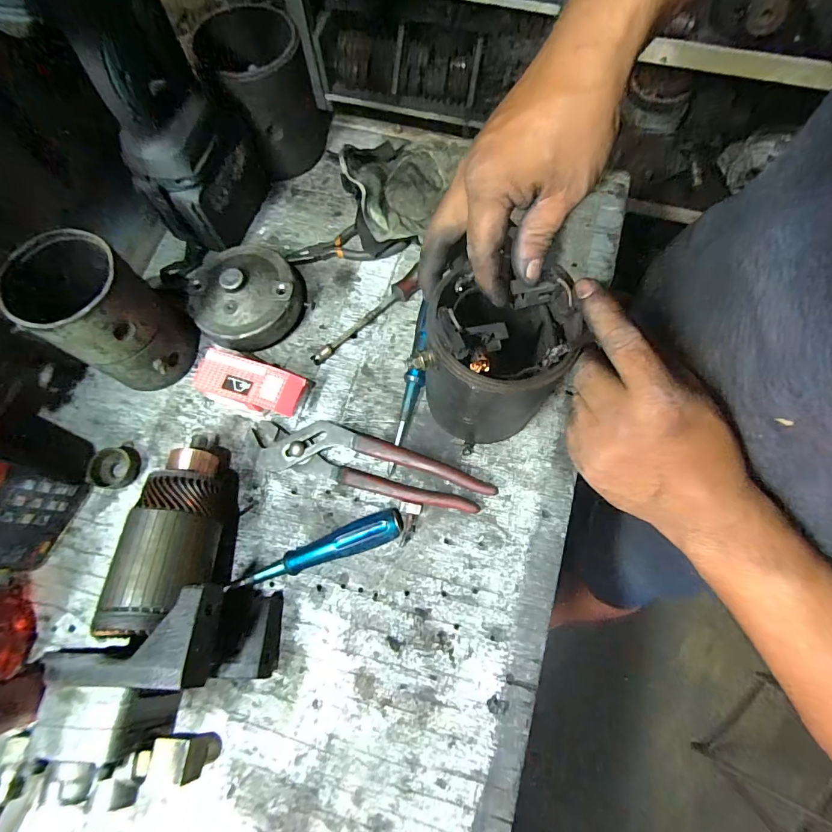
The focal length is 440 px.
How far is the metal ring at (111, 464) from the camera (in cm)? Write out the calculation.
Opposite edges: (88, 467), (142, 467)
Actual span across the line of sight ≈ 5.1 cm
Apparent span = 142 - 88 = 54 px
Depth = focal length * actual span / apparent span = 440 * 5.1 / 54 = 41.6 cm
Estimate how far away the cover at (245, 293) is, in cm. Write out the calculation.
Opposite edges: (187, 299), (306, 299)
Actual span across the line of sight ≈ 12.4 cm
Apparent span = 306 - 187 = 119 px
Depth = focal length * actual span / apparent span = 440 * 12.4 / 119 = 45.8 cm
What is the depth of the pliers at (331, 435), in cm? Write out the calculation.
Opposite edges: (255, 436), (496, 493)
Actual span across the line of sight ≈ 23.5 cm
Apparent span = sqrt((496 - 255)^2 + (493 - 436)^2) = 248 px
Depth = focal length * actual span / apparent span = 440 * 23.5 / 248 = 41.7 cm
